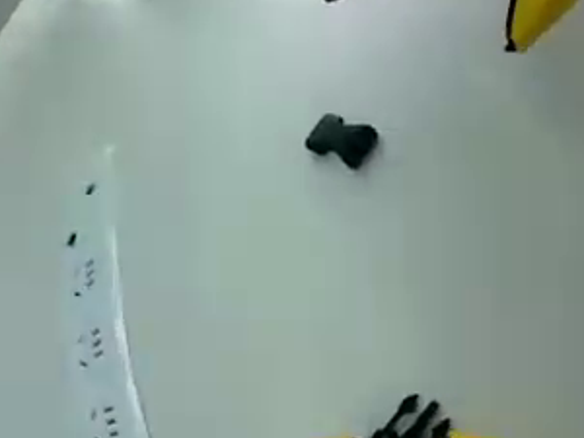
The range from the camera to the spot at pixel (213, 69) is 25 cm.
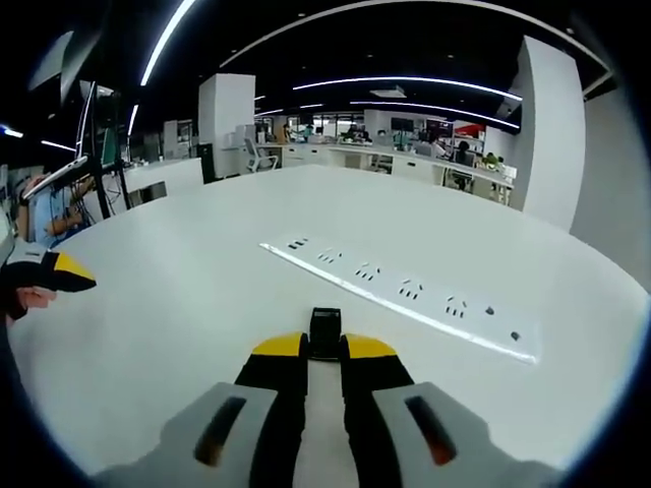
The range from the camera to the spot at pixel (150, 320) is 13 cm.
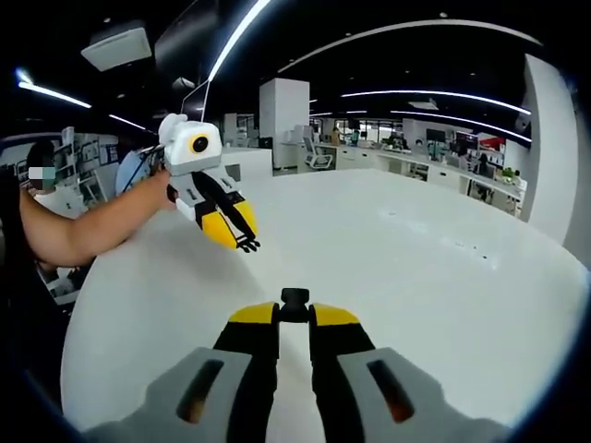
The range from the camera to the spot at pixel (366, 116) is 452 cm.
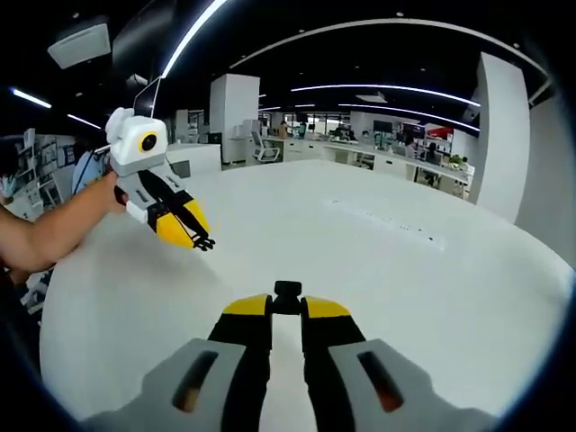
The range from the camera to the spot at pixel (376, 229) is 31 cm.
